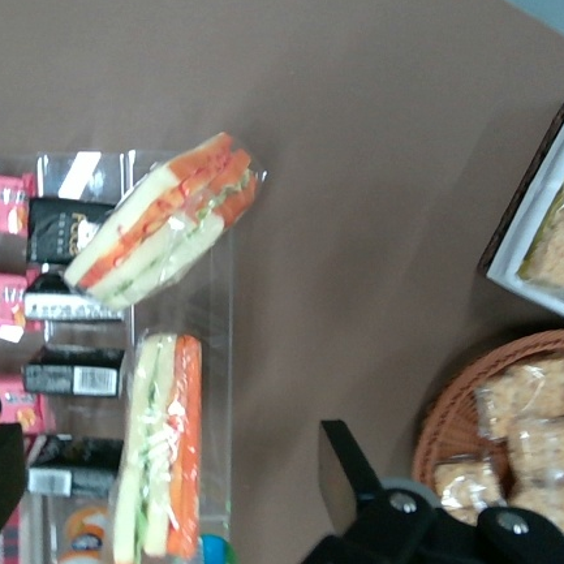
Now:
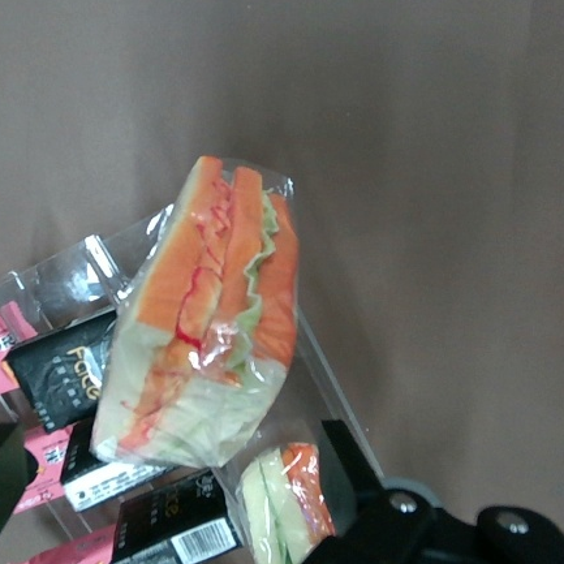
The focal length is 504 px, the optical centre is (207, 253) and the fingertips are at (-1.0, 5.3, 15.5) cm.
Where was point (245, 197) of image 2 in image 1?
[237, 163]
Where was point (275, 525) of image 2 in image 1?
[154, 373]
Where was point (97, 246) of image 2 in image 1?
[123, 158]
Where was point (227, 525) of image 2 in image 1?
[116, 376]
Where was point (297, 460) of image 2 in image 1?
[185, 347]
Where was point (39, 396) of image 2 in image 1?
[38, 233]
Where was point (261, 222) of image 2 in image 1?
[239, 177]
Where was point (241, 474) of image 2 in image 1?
[145, 337]
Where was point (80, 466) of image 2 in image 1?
[43, 288]
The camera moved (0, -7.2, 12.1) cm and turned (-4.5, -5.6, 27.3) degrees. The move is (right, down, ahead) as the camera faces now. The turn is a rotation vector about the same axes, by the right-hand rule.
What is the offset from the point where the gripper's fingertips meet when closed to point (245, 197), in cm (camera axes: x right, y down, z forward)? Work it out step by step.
In image 1: (237, 163)
Lens distortion: small
Corrected for the turn = (237, 163) rotated by (4.5, 5.6, -27.3) degrees = (231, 107)
Parallax in y = 107 - 197 = -90 px
Pixels from centre = 107 - 253 = -146 px
Depth = (focal length * move down - pixels from centre * move ahead) / parallax = (504 * (-7.2) - (-146) * 12.1) / (-90) = (-3628.8 - (-1766.6)) / (-90) = -1862.2 / (-90) = 20.7 cm
Right of the camera = (x - centre x) * depth / focal length = (245 - 207) * 20.7 / 504 = 1.6 cm
Down from the camera = (y - centre y) * depth / focal length = (197 - 253) * 20.7 / 504 = -2.3 cm
From the fingertips = (right, down, depth) - fingertips = (1.6, -2.3, 20.7) - (-1.0, 5.3, 15.5) = (2.6, -7.6, 5.2) cm
If I closed now, would that point be between the fingertips? no
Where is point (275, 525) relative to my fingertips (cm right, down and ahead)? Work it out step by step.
In image 1: (154, 373)
Lens distortion: small
Corrected for the turn = (154, 373) rotated by (4.5, 5.6, -27.3) degrees = (253, 333)
Parallax in y = 333 - 525 = -192 px
Pixels from centre = 333 - 253 = 80 px
Depth = (focal length * move down - pixels from centre * move ahead) / parallax = (504 * (-7.2) - 80 * 12.1) / (-192) = (-3628.8 - 968) / (-192) = -4596.8 / (-192) = 23.9 cm
Right of the camera ~ 3.3 cm
Down from the camera ~ 13.0 cm
From the fingertips = (right, down, depth) - fingertips = (3.3, 13.0, 23.9) - (-1.0, 5.3, 15.5) = (4.3, 7.7, 8.4) cm
If I closed now, would that point be between the fingertips? no
